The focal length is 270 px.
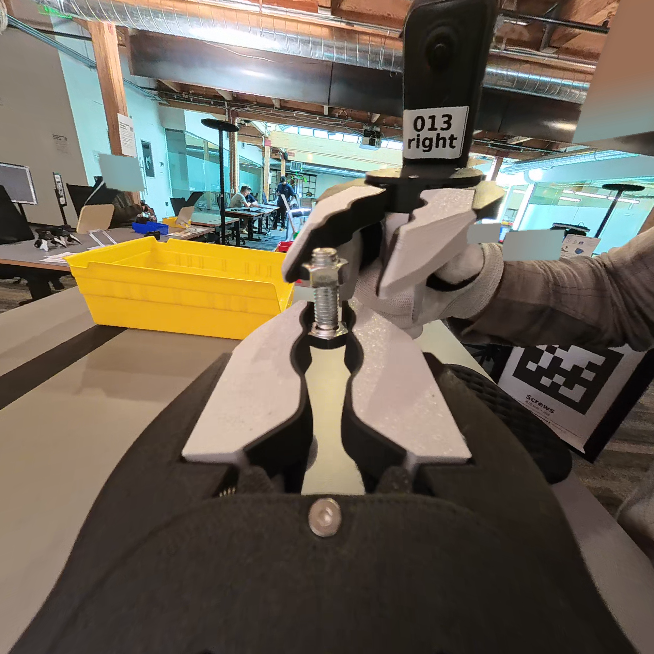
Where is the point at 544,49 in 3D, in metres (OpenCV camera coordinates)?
(2.468, -3.149, 3.114)

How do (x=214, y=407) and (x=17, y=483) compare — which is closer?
(x=214, y=407)

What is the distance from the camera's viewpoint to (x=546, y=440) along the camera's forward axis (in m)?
0.29

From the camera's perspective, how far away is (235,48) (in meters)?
3.27

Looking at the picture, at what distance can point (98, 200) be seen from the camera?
2045 mm

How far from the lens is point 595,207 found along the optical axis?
15.769 feet

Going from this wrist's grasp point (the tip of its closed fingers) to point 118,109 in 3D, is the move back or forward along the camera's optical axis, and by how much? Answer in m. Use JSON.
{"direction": "forward", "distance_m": 3.186}

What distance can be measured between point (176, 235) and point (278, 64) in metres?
2.44

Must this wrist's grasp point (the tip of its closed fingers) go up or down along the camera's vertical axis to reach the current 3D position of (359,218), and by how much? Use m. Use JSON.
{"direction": "up", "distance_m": 0.048}

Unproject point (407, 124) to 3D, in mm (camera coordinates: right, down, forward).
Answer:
(53, -134, 182)

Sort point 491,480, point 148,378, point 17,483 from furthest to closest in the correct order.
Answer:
1. point 148,378
2. point 17,483
3. point 491,480

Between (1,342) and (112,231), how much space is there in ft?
10.42

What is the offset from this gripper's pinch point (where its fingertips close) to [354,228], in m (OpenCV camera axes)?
(0.014, -0.043, 0.005)

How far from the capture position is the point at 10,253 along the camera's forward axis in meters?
1.83

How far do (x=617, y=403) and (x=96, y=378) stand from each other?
85.5 centimetres

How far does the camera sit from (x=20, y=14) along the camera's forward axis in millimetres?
4199

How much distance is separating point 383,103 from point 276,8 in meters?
1.49

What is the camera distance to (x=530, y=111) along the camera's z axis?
3572mm

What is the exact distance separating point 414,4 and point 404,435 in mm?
209

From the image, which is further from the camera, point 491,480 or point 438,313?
point 438,313

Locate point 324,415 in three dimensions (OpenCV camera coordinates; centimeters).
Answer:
(-0.3, 10.0, 31.1)

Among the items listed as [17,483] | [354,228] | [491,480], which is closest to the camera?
[491,480]

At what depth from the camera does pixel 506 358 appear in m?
0.70

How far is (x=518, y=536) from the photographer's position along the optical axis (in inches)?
1.96

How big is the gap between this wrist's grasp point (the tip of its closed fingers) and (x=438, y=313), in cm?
11.4

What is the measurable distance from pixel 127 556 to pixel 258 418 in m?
0.03
